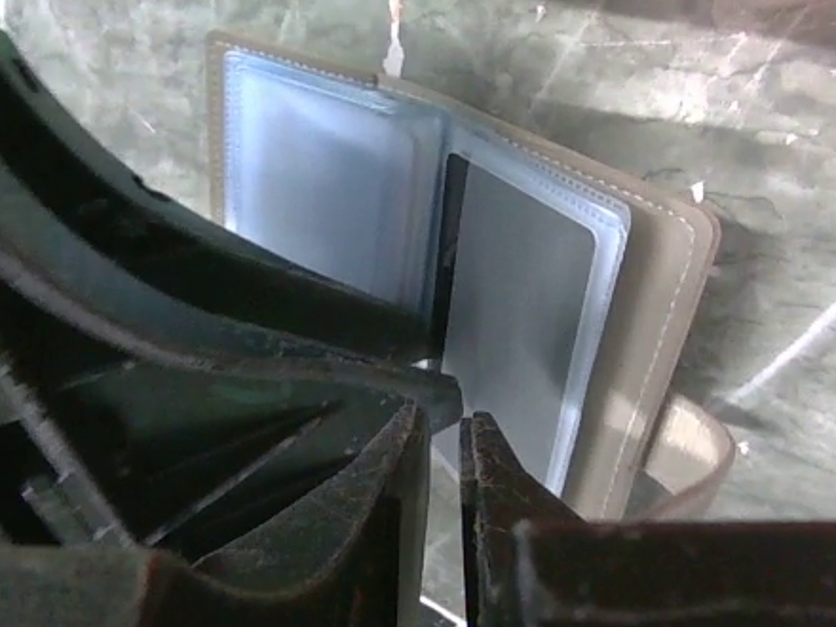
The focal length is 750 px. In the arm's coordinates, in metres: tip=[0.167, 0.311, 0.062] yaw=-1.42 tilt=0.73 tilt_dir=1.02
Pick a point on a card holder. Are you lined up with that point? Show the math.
Card holder: pixel (669, 318)
Going straight down, the gripper lands at: (551, 346)
Offset right in the image ≈ 0.027 m
Offset up in the image ≈ 0.014 m
Image right, in the arm's axes = (cos(yaw), sin(yaw)) = (cos(-1.42), sin(-1.42)) = (0.150, -0.989)
Image up, in the arm's axes = (-sin(yaw), cos(yaw)) = (0.989, 0.150)
Move = offset right × image right + offset up × image up = 0.027 × (0.150, -0.989) + 0.014 × (0.989, 0.150) = (0.018, -0.025) m
New position = tip + move = (0.167, 0.311) + (0.018, -0.025) = (0.185, 0.286) m
Length of the move = √(0.018² + (-0.025)²) = 0.031 m
Lined up (within 0.02 m)? 0.031 ≥ 0.02, so no
